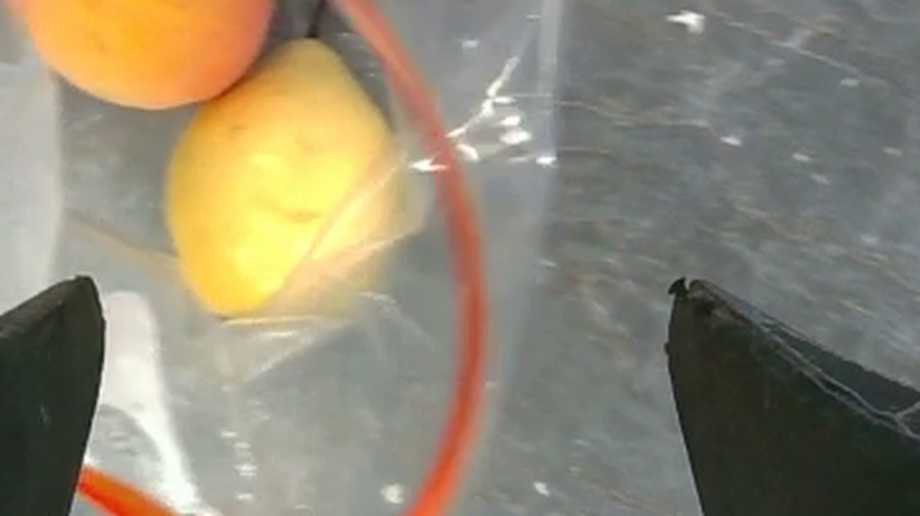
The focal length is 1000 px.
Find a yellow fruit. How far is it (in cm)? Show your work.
Location: (283, 166)
Endpoints: (183, 272), (382, 117)
Apparent size = sqrt((382 - 183)^2 + (272 - 117)^2) = 252 px
Physical size ≈ 7.6 cm
Depth = focal length * physical size / apparent size = 1000 * 7.6 / 252 = 30.2 cm
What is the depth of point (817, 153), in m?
0.36
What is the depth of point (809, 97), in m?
0.36
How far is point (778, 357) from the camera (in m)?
0.11
